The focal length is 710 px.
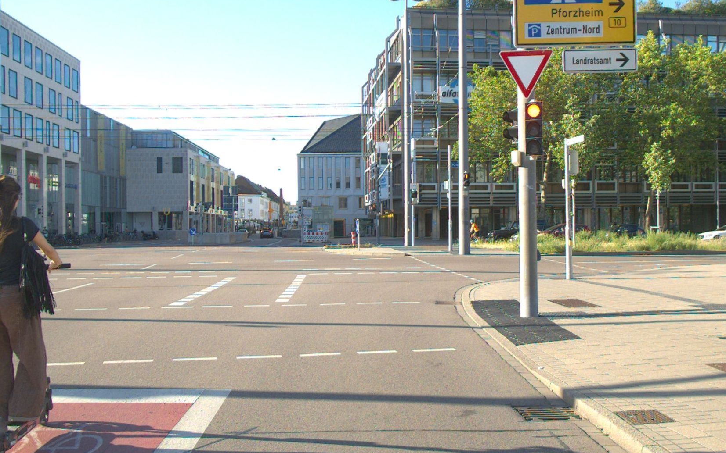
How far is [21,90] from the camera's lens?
233 feet

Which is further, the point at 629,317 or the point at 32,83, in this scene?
the point at 32,83

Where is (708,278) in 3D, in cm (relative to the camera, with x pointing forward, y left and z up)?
(1732, -852, -121)

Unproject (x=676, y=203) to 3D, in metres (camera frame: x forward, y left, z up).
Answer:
(72.68, -32.40, 2.25)

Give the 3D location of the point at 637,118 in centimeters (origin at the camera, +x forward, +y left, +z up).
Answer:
(6195, -2420, 912)

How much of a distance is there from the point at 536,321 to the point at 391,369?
12.6 feet

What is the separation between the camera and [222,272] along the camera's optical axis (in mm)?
21095

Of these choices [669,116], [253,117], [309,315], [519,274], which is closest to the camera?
[309,315]

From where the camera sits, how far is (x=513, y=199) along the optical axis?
67507 mm

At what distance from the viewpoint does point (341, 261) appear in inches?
1011

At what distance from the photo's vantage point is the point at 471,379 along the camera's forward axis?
23.1 ft

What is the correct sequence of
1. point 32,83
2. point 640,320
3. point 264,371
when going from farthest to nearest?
point 32,83 → point 640,320 → point 264,371

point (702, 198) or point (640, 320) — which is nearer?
point (640, 320)

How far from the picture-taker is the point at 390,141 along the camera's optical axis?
66981 millimetres

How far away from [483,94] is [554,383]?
54.3m

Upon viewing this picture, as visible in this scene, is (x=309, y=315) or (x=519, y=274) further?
(x=519, y=274)

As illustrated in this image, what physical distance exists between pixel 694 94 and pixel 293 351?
2240 inches

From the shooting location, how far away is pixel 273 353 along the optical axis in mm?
8398

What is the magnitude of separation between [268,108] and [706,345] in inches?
1110

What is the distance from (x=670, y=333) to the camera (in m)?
9.03

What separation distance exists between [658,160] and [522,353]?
37967 mm

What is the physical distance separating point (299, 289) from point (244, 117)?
882 inches

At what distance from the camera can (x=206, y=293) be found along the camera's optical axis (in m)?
15.1
